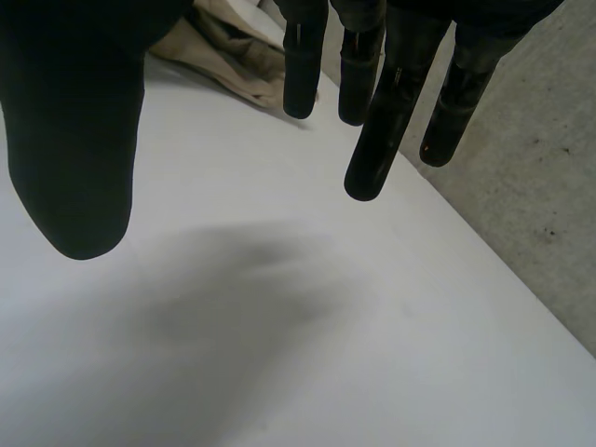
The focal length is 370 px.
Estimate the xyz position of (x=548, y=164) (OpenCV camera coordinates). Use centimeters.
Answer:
(36.5, -8.1, 52.2)

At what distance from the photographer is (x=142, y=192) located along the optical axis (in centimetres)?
29.7

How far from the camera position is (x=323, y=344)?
287 millimetres

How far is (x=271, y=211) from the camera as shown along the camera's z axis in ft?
1.175

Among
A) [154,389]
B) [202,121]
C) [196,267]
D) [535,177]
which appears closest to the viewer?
[154,389]

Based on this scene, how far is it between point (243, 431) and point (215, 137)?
288 millimetres

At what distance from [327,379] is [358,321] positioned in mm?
68

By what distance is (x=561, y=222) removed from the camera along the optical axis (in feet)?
1.697

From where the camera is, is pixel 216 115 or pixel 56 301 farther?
pixel 216 115

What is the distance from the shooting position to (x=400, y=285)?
0.385 meters

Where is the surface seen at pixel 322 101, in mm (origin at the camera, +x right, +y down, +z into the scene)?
(49, -206, 638)

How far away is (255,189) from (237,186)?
0.067 ft

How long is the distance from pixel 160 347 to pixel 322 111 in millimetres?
478

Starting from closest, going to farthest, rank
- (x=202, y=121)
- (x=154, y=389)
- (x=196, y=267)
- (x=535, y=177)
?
(x=154, y=389), (x=196, y=267), (x=202, y=121), (x=535, y=177)

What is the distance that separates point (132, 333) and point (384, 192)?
1.256 feet

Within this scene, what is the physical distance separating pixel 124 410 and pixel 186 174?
202mm

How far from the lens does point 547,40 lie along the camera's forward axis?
1.690 ft

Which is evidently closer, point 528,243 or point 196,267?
point 196,267

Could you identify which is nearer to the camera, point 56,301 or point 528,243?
point 56,301

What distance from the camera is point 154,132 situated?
13.94 inches

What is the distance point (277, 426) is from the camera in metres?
0.229

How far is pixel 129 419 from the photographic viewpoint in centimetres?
19.2

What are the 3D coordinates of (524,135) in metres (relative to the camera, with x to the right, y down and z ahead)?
(0.342, -0.126, 0.540)
